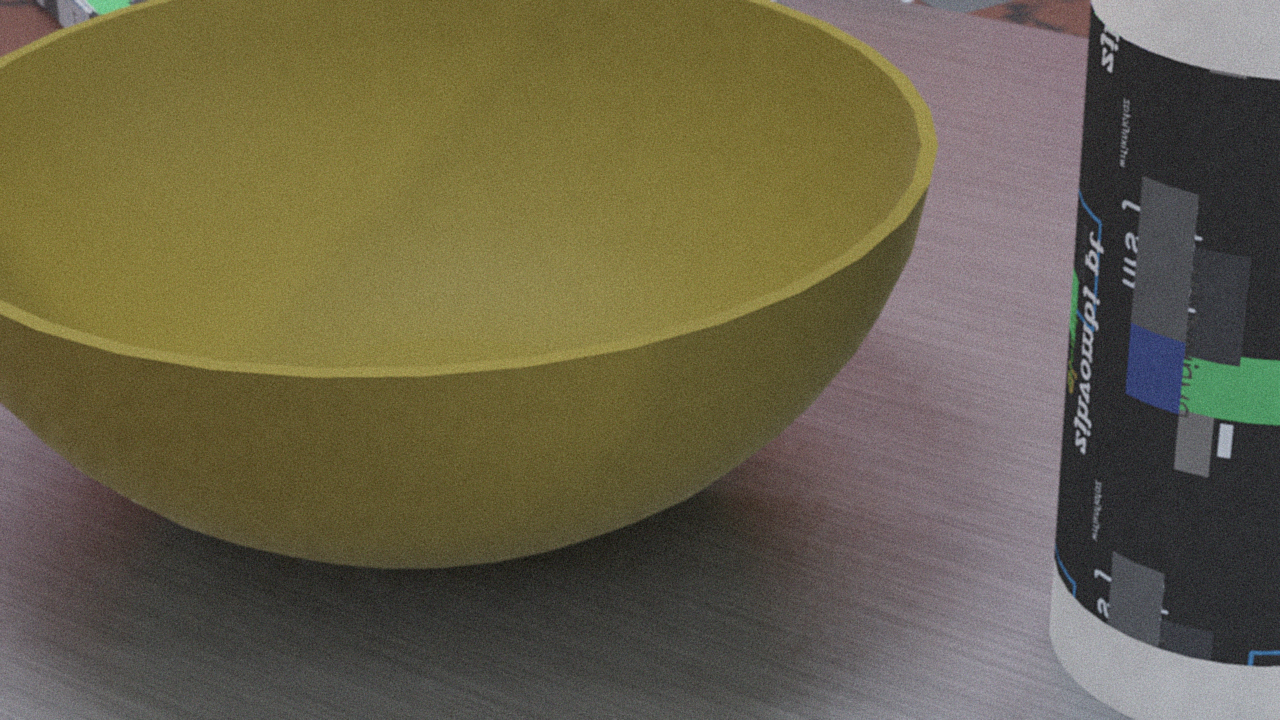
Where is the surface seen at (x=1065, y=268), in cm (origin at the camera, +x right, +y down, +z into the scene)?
(9.2, -2.0, 58.2)

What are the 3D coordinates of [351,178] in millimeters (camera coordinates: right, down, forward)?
(-61, -38, 567)

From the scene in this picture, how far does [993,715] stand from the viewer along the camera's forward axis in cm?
43.7

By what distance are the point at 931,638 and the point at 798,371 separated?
5.3cm

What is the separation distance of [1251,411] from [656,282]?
0.568 ft

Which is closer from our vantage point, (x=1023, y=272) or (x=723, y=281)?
(x=723, y=281)

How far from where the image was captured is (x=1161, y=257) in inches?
15.66

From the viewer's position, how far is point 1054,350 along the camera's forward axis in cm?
54.8

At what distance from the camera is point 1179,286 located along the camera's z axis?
15.66 inches

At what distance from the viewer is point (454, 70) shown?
57.1cm

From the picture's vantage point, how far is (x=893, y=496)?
498 millimetres

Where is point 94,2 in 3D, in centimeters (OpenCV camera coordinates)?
(-14.2, -9.3, 70.0)

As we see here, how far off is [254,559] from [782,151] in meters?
0.137

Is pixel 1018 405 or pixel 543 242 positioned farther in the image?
pixel 543 242

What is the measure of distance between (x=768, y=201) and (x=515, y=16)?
2.85 inches

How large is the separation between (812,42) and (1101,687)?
6.10 inches

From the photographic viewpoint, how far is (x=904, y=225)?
0.452m

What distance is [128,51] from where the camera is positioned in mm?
545

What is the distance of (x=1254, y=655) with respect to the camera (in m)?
0.421

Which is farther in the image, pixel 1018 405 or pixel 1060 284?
pixel 1060 284

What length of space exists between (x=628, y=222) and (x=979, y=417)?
86 millimetres
